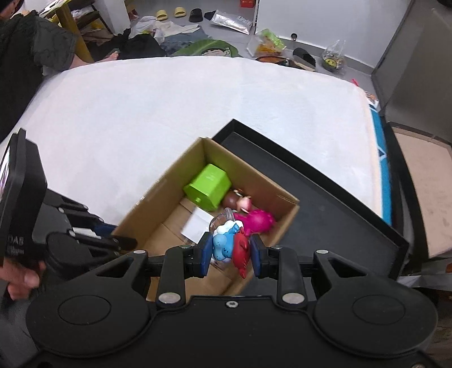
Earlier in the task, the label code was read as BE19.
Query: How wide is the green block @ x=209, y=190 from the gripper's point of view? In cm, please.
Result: 5.1
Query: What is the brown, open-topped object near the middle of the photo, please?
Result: It is a cardboard box.
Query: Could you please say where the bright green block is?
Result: The green block is in the open brown container.
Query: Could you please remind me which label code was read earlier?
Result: BE19
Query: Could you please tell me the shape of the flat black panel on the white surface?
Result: Rectangular
